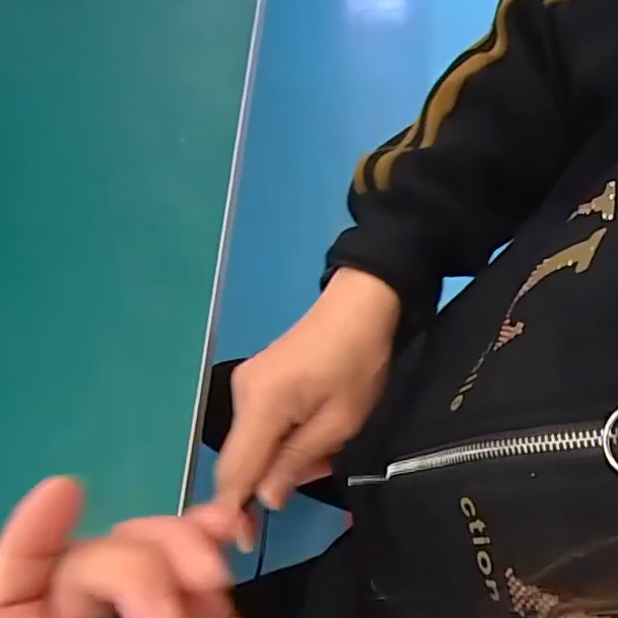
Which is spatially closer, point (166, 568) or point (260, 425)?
point (166, 568)

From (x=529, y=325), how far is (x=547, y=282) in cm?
1.8

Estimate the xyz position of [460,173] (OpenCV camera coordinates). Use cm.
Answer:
(7.7, -6.8, 29.5)

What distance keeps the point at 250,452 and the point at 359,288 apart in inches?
3.85

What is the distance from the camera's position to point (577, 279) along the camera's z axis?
0.655ft

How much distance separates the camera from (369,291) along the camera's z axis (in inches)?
11.78

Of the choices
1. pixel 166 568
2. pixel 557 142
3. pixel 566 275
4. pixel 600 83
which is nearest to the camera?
pixel 166 568

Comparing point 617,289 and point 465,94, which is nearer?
point 617,289

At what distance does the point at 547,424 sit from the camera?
0.193m

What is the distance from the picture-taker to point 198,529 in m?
0.189

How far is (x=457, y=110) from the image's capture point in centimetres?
32.1

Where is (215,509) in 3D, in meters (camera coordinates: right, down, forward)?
(-0.031, 0.068, 0.199)

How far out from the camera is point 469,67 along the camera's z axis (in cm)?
32.8

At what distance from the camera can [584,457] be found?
18.1cm

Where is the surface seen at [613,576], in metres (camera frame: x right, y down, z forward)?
(0.079, 0.069, 0.142)

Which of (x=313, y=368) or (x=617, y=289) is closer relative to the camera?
(x=617, y=289)

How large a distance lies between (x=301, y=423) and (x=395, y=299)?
0.258 ft

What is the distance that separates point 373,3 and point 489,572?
5.973ft

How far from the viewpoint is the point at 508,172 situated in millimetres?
290

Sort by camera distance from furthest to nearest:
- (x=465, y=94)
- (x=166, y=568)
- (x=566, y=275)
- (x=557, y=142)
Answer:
1. (x=465, y=94)
2. (x=557, y=142)
3. (x=566, y=275)
4. (x=166, y=568)

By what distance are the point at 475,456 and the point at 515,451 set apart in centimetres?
1.9

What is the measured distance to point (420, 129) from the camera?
0.340 meters

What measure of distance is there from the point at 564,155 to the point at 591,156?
21mm
